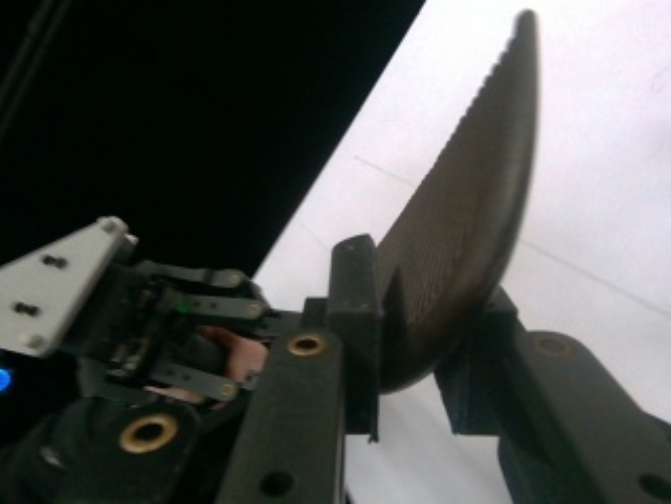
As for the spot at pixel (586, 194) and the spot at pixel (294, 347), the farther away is the spot at pixel (586, 194).
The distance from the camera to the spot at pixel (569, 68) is 29.6 centimetres.
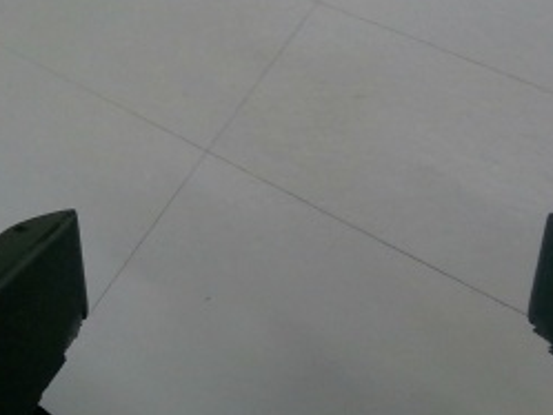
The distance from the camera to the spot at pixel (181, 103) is 20.5 centimetres.
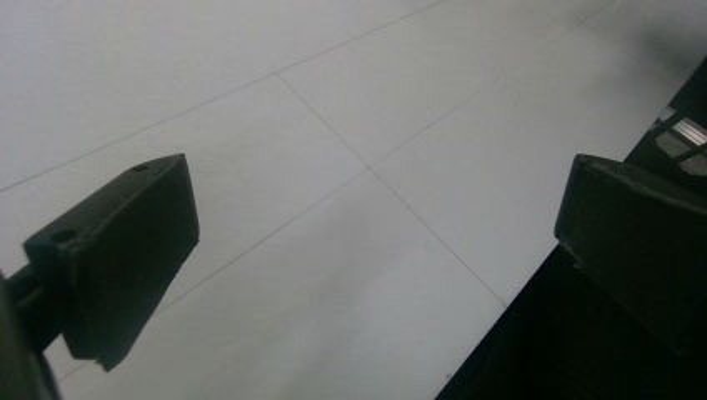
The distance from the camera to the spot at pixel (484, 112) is 26.4 centimetres.
